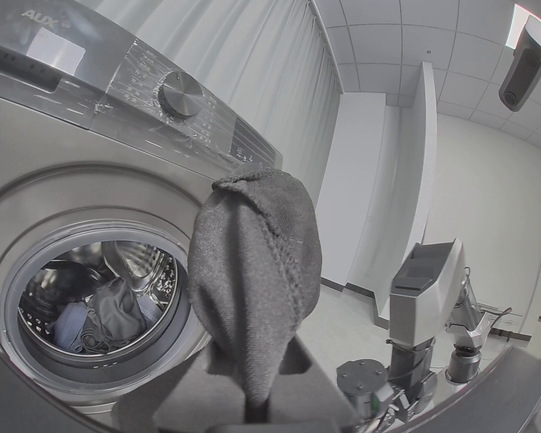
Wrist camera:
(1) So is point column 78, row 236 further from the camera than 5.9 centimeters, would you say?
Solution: Yes
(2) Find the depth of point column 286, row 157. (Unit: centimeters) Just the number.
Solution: 153
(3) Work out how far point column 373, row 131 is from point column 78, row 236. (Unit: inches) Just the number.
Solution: 120
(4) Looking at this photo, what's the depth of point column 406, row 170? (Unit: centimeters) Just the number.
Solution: 223
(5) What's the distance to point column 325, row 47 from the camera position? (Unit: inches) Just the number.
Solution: 70
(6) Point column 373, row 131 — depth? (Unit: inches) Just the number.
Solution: 92
